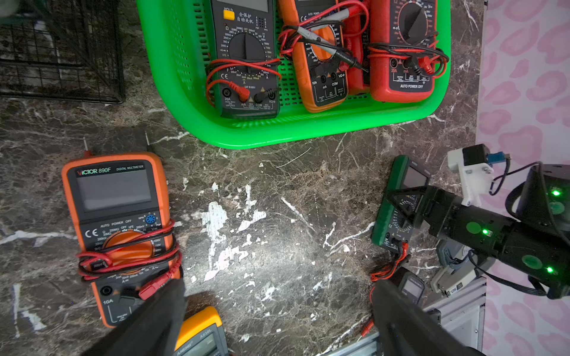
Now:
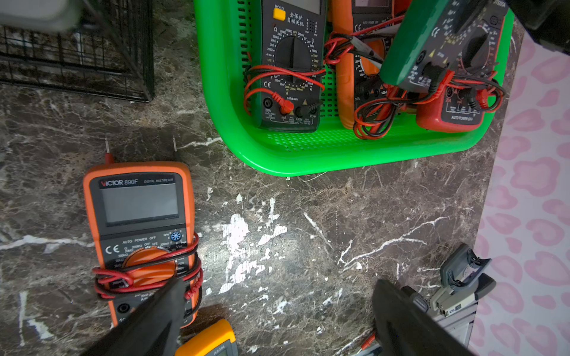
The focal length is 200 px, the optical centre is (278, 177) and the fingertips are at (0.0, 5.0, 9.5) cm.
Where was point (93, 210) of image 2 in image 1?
[72, 197]
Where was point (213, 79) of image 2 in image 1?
[161, 72]
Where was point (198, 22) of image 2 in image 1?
[142, 24]
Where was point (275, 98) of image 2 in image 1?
[232, 86]
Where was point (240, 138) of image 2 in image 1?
[197, 121]
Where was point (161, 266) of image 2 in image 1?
[138, 247]
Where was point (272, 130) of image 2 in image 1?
[236, 118]
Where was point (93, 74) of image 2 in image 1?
[70, 83]
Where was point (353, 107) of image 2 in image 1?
[312, 90]
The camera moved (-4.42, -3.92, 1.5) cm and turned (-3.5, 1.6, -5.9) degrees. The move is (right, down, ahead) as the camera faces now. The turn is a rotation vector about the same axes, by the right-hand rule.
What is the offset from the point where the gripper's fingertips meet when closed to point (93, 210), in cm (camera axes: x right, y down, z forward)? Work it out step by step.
Match in image 1: (72, 197)
Lens distortion: small
Corrected for the turn = (72, 197) rotated by (3.5, -1.6, 5.9) degrees = (60, 163)
Disparity in y = 163 − 210 = -47 px
Pixels from centre = 163 − 177 = -14 px
Depth = (focal length × move down − pixels from centre × move ahead) ÷ disparity = (200 × (-3.92) − (-14) × 1.5) ÷ (-47) = (-784 − (-21)) ÷ (-47) = -763 ÷ (-47) = 16.2 cm
Right of the camera ≈ -15.0 cm
Down from the camera ≈ 2.5 cm
Offset = (right, down, depth) − fingertips = (-15.0, 2.5, 16.2) − (0.0, 5.0, 9.5) = (-15.0, -2.5, 6.7) cm
If I closed now, would that point be between the fingertips? no
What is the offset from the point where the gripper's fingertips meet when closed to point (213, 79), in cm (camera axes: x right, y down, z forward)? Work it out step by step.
Match in image 1: (161, 72)
Lens distortion: small
Corrected for the turn = (161, 72) rotated by (3.5, -1.6, 5.9) degrees = (162, 41)
Disparity in x = 162 − 213 = -51 px
Pixels from centre = 162 − 278 = -116 px
Depth = (focal length × move right − pixels from centre × move ahead) ÷ disparity = (200 × (-4.42) − (-116) × 1.5) ÷ (-51) = (-884 − (-174)) ÷ (-51) = -710 ÷ (-51) = 13.9 cm
Right of the camera ≈ -4.5 cm
Down from the camera ≈ -6.4 cm
Offset = (right, down, depth) − fingertips = (-4.5, -6.4, 13.9) − (0.0, 5.0, 9.5) = (-4.5, -11.4, 4.4) cm
If I closed now, would that point be between the fingertips? no
